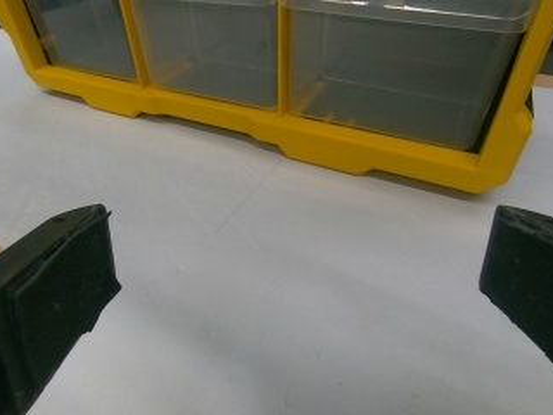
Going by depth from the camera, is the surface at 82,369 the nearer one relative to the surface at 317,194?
Yes

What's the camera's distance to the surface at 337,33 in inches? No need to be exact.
8

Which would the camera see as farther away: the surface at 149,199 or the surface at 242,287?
surface at 149,199

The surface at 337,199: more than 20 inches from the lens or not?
No

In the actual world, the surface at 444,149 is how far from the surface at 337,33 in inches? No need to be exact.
3

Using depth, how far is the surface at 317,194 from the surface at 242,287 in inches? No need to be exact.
3

